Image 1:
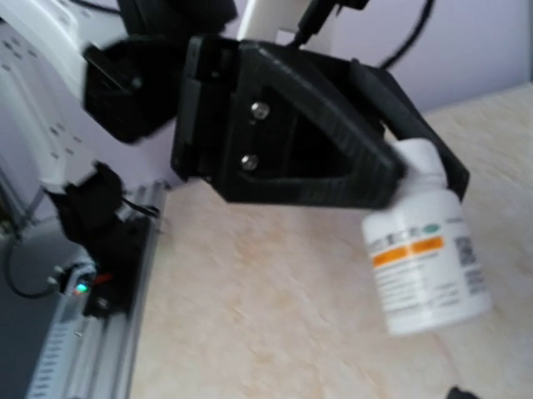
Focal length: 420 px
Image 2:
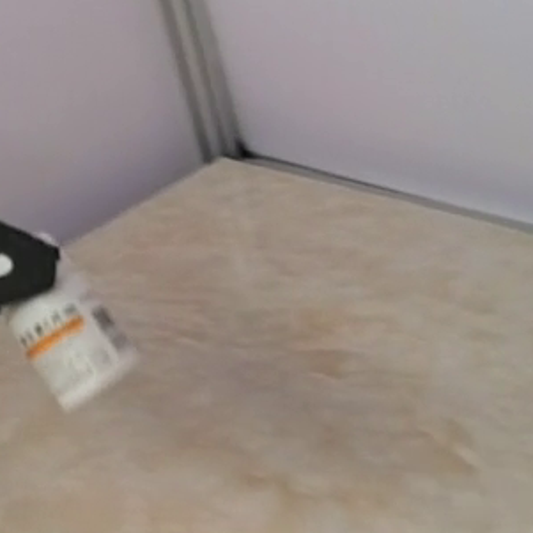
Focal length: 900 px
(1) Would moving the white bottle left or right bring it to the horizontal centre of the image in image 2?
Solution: right
